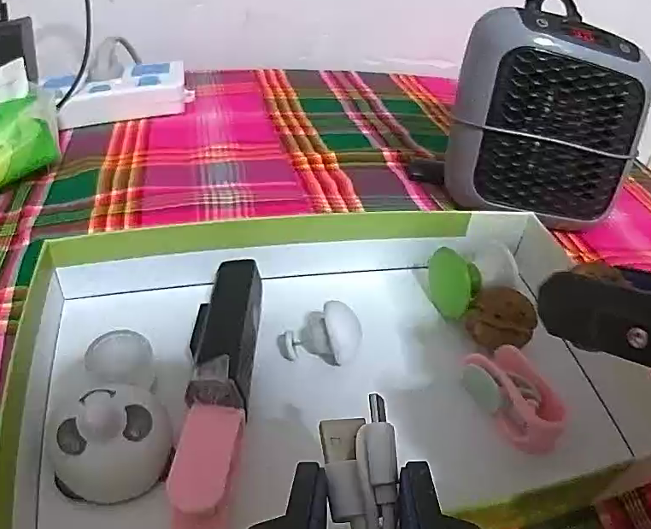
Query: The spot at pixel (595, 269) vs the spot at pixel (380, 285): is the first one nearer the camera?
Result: yes
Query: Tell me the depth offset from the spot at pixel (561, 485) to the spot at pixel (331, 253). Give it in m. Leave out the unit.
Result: 0.112
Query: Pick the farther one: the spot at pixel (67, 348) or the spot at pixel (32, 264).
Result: spot at pixel (32, 264)
